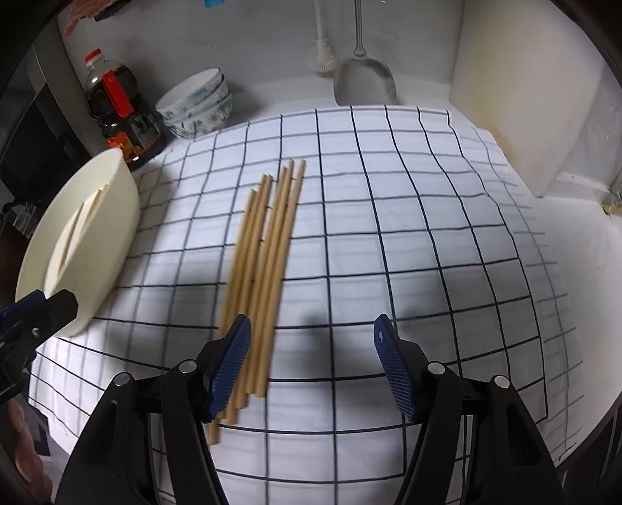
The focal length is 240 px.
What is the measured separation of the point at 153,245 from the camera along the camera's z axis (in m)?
0.23

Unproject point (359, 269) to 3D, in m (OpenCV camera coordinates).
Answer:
(0.038, 0.003, 0.189)

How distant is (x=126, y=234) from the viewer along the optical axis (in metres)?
0.21

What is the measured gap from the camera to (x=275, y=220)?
21.6cm

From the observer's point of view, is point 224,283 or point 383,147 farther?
point 383,147

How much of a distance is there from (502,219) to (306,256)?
0.21 metres

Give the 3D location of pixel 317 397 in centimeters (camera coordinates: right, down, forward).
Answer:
(0.4, 9.0, 14.5)

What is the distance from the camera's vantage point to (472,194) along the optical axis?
0.21 m

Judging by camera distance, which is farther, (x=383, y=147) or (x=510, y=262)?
(x=383, y=147)

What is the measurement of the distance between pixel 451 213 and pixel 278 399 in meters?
0.22

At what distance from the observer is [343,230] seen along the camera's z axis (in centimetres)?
20.7

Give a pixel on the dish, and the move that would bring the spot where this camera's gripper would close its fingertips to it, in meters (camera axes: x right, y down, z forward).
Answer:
(113, 217), offset (-0.209, -0.087, 0.053)

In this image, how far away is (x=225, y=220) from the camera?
229mm

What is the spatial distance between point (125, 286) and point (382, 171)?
0.31 meters

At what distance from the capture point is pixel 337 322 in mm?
170

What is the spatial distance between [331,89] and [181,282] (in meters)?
0.39

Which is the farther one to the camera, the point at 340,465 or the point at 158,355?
the point at 158,355

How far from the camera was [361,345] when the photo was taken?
0.16 m
